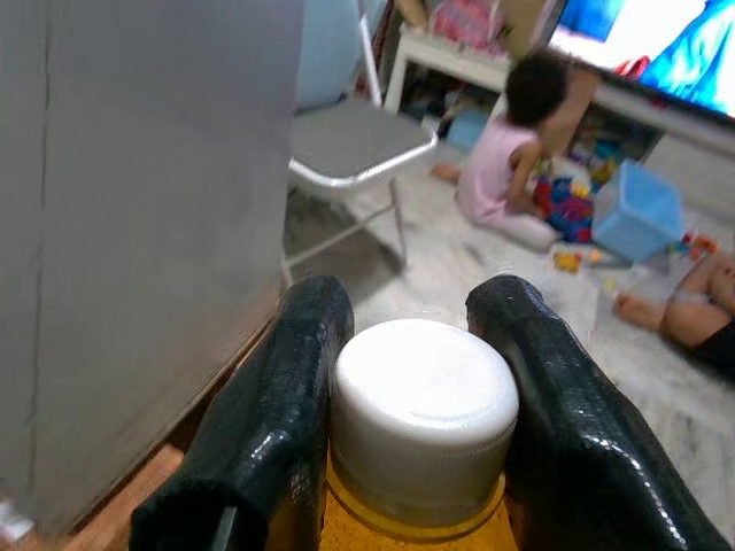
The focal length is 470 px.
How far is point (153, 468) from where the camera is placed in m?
0.636

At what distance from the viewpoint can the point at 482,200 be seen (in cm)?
150.1

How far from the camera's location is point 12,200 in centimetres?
31.0

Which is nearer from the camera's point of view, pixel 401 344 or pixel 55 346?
pixel 401 344

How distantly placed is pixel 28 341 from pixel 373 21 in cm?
108.3

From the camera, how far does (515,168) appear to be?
1.434m

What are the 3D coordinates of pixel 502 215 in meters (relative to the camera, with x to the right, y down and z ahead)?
(0.445, -0.184, 1.521)

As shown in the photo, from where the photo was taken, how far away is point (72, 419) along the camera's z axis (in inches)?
18.16

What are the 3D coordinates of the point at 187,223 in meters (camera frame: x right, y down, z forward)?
(-0.190, -0.051, 0.492)

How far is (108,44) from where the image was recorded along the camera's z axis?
1.044 feet

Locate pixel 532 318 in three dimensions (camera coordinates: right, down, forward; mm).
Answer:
(28, 8, 77)

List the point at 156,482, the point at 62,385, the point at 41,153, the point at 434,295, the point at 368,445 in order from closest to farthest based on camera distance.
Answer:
the point at 368,445 < the point at 41,153 < the point at 62,385 < the point at 156,482 < the point at 434,295

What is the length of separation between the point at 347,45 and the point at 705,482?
1.245m

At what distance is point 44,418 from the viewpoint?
42.4 centimetres

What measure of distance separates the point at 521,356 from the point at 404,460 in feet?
0.080

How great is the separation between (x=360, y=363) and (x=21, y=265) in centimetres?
36.7

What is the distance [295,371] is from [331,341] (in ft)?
0.042

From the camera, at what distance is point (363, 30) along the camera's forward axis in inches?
42.04

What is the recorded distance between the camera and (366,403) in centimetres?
6.5

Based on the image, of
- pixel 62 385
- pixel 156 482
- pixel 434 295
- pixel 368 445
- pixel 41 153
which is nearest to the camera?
pixel 368 445

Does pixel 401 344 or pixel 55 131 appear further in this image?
pixel 55 131

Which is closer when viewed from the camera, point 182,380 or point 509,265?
point 182,380

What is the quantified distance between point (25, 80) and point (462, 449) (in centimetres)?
34.2
